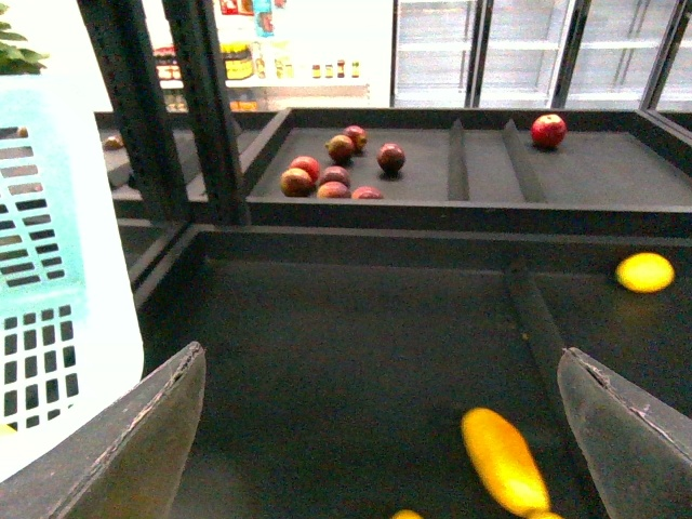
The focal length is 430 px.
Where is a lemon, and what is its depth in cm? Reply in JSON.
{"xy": [644, 273], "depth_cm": 74.1}
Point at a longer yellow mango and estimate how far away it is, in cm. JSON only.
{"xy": [501, 456], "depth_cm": 45.5}
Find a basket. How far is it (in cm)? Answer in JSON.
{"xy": [72, 357], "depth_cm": 37.8}
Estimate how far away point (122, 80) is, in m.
0.700
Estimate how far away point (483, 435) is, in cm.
48.6
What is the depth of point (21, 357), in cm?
36.1
